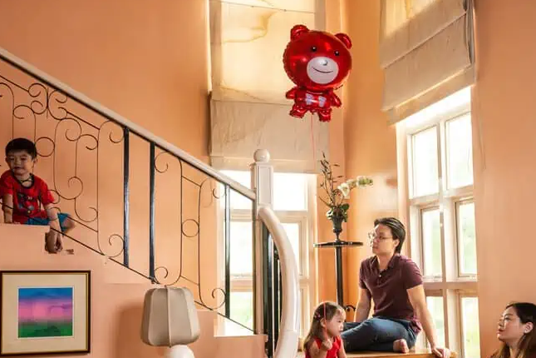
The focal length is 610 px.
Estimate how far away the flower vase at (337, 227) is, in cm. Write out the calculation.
Edge pixels: (335, 215), (340, 240)
True size ≈ 20.1 cm
Size in the image = sqrt((340 - 335)^2 + (240 - 215)^2) = 25 px
Distance = focal length * true size / size in the image = 610 * 20.1 / 25 = 490.4 cm
